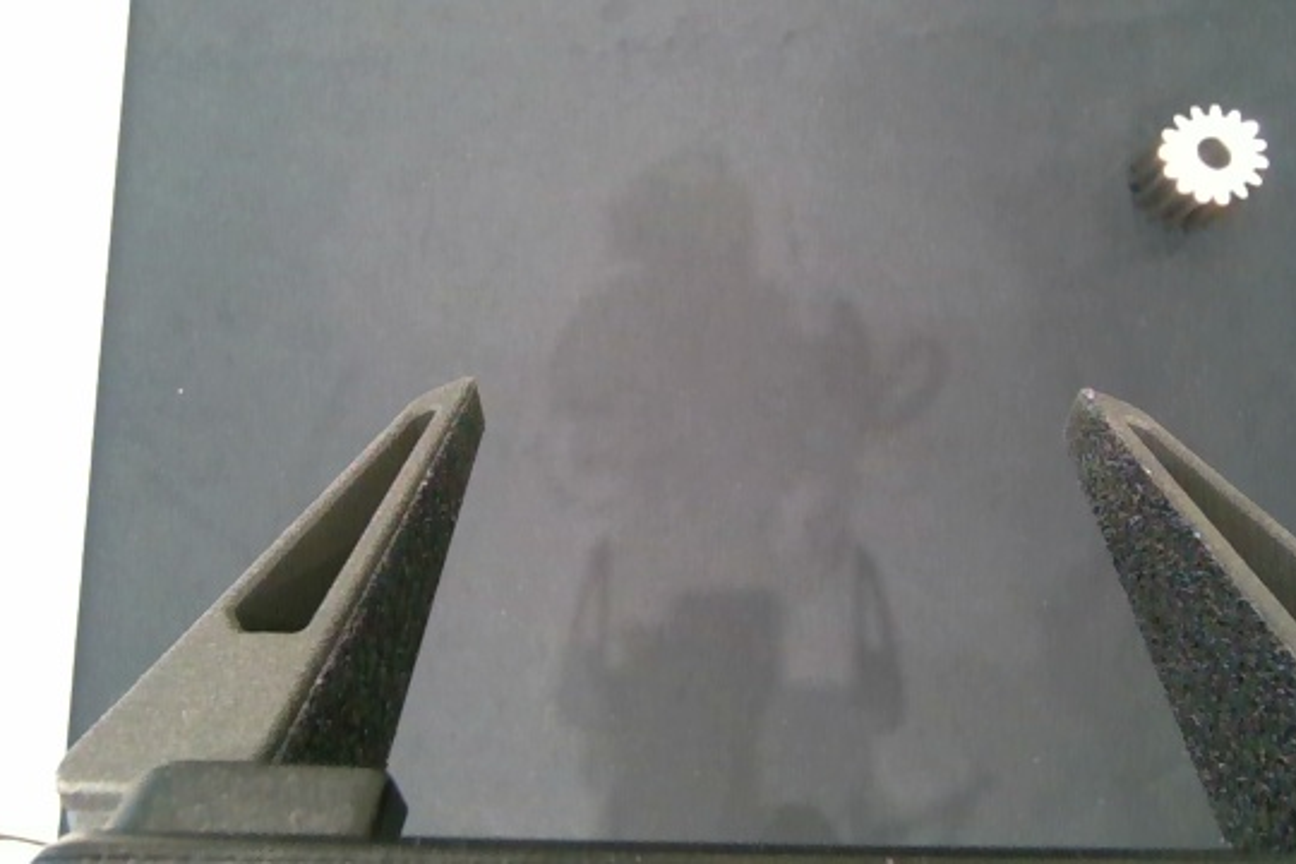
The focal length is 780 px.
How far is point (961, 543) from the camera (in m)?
0.307
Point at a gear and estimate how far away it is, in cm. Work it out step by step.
Location: (1198, 171)
Edge pixels: (1162, 132), (1235, 198)
Size in pixels = sqrt((1235 - 1162)**2 + (198 - 132)**2) = 98 px
True size ~ 3.8 cm
Depth = focal length * true size / size in pixels = 780 * 3.8 / 98 = 30.2 cm
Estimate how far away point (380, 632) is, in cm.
8.5
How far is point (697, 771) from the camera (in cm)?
29.4
